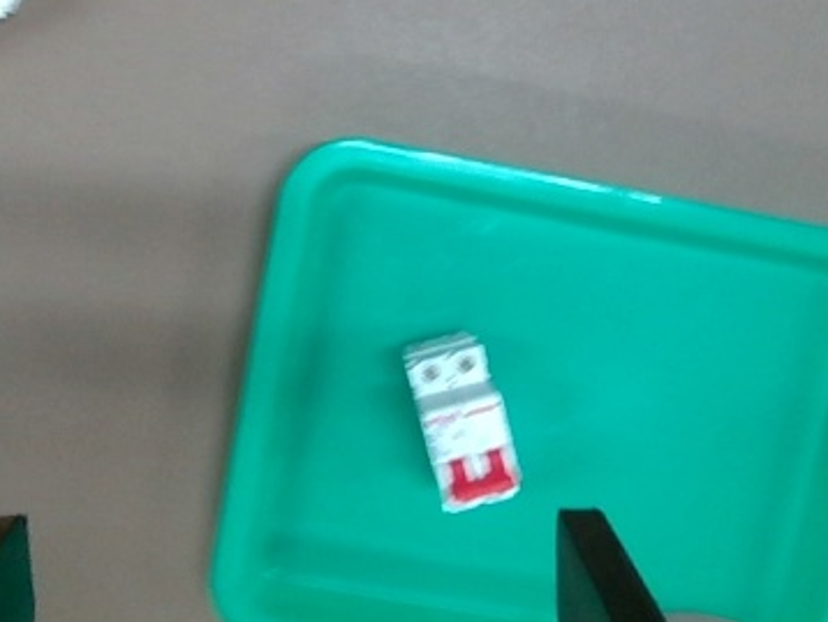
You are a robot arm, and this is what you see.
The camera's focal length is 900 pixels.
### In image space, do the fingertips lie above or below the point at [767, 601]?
above

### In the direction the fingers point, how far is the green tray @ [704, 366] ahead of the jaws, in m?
0.30 m

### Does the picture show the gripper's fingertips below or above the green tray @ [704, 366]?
below

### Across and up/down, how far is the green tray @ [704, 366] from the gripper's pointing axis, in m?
right: 0.20 m, then down: 0.06 m

